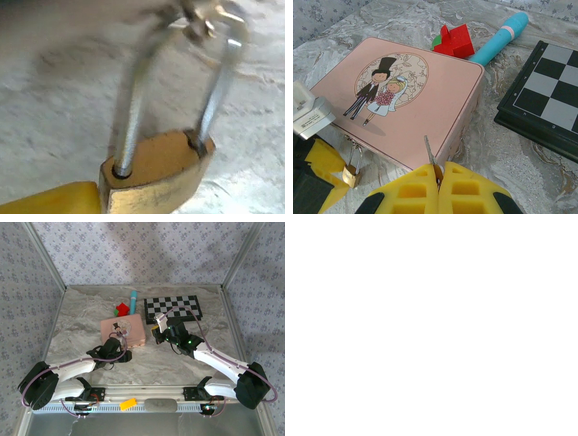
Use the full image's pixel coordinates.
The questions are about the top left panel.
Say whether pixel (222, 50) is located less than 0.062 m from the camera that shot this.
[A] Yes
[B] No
B
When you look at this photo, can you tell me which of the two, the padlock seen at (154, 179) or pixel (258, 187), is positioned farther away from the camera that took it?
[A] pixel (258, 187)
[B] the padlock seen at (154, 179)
A
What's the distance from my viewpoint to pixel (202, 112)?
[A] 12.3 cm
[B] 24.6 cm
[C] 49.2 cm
A
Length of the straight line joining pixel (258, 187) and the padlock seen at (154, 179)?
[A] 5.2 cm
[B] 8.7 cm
A
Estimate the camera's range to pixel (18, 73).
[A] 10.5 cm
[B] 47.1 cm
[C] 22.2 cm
A
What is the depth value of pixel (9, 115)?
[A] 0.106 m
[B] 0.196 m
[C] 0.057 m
A
